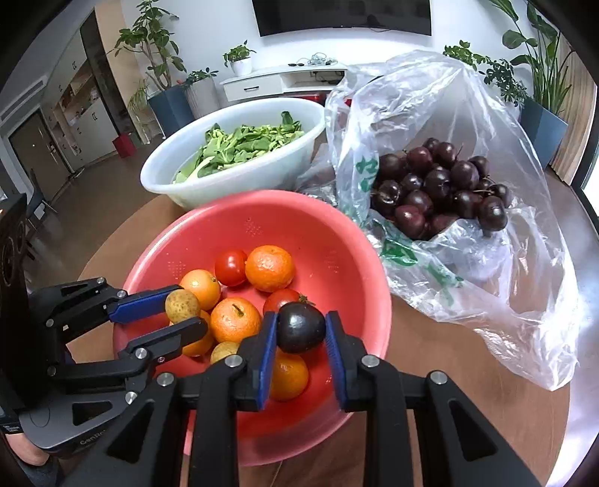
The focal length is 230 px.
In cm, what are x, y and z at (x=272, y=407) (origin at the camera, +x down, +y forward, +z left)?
(9.4, 12.5, 1.8)

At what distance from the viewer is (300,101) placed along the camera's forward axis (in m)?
0.27

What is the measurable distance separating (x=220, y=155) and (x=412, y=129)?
0.21 meters

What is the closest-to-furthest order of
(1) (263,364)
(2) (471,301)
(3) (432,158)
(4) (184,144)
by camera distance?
(1) (263,364), (2) (471,301), (3) (432,158), (4) (184,144)

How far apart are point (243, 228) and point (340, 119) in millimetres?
128

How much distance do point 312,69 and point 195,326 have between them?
180.5 centimetres

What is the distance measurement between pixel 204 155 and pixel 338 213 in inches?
8.17

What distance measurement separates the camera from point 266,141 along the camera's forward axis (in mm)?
247

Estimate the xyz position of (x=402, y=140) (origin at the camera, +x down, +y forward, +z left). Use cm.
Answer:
(-11.5, 18.4, -9.8)

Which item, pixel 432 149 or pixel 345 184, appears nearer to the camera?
pixel 345 184

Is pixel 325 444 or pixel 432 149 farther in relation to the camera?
pixel 432 149

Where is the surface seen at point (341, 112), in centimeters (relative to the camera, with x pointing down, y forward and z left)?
(-12.5, 16.5, -3.5)

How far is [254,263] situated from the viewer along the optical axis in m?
0.17

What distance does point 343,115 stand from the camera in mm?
165

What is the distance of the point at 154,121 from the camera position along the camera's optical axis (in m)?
1.90

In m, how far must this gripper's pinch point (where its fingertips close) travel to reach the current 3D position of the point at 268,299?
0.04

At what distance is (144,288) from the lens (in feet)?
0.51

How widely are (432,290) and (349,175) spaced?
0.10 metres

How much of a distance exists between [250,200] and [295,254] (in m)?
0.06

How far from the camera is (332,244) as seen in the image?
160 mm

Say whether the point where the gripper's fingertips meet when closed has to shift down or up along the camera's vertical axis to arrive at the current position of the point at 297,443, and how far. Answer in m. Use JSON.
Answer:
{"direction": "down", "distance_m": 0.049}

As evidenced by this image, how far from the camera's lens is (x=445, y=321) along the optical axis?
13.1cm

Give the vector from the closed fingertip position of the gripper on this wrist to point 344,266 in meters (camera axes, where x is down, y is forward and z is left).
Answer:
(-0.032, 0.021, -0.028)

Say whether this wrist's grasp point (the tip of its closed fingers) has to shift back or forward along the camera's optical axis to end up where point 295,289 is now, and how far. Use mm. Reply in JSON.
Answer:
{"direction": "forward", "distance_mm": 59}

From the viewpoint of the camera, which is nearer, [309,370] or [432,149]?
[309,370]

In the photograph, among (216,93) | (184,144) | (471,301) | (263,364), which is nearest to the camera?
(263,364)

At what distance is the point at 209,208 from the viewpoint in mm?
188
